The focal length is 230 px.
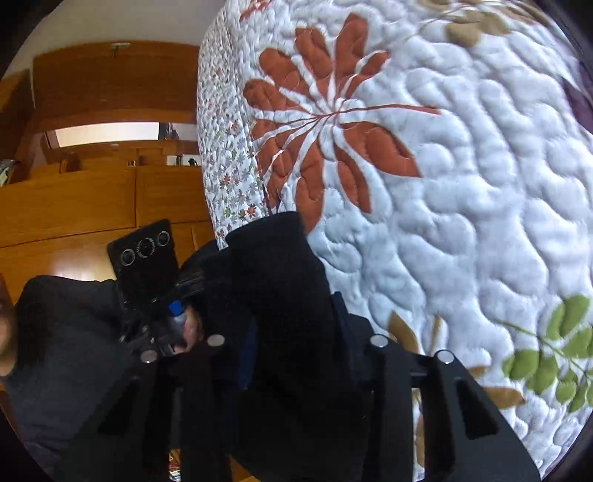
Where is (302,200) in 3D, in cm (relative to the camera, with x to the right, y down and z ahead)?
(0.3, -2.7, 14.3)

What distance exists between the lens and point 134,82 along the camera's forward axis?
1.183 m

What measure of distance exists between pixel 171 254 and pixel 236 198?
0.105m

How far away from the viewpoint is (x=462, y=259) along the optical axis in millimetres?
79

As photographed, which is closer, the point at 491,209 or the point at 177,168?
the point at 491,209

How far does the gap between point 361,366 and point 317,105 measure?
0.452ft

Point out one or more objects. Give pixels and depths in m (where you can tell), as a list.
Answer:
- floral quilt (444, 185): 0.079 m
- black pants (281, 296)
- wooden cabinets (92, 193)

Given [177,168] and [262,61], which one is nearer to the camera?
[262,61]

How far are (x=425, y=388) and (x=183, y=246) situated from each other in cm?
111.5

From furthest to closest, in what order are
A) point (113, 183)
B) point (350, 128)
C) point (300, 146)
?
point (113, 183) > point (300, 146) > point (350, 128)

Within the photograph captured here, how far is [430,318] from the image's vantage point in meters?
0.093

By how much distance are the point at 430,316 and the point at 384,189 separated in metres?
0.066

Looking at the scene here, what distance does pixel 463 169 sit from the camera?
71 millimetres

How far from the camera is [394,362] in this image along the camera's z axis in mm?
65

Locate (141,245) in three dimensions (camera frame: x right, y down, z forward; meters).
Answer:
(-0.166, 0.003, 0.201)

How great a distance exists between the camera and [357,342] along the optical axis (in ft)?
0.260

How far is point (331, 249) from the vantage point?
0.439ft

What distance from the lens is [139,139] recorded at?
1896mm
